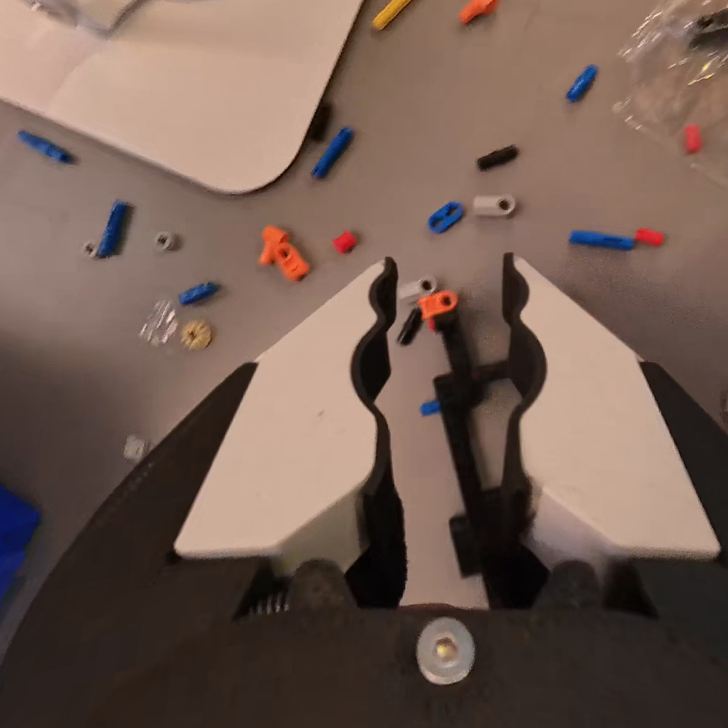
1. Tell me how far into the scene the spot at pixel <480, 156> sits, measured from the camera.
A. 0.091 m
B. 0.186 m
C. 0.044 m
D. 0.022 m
B
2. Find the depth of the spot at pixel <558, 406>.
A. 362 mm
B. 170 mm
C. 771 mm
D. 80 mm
D
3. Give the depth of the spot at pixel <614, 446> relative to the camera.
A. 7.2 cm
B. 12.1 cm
A
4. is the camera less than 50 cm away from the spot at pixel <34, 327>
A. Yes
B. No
A
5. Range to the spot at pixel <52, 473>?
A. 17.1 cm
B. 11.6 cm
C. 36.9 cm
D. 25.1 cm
D
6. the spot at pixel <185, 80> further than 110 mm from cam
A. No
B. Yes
B
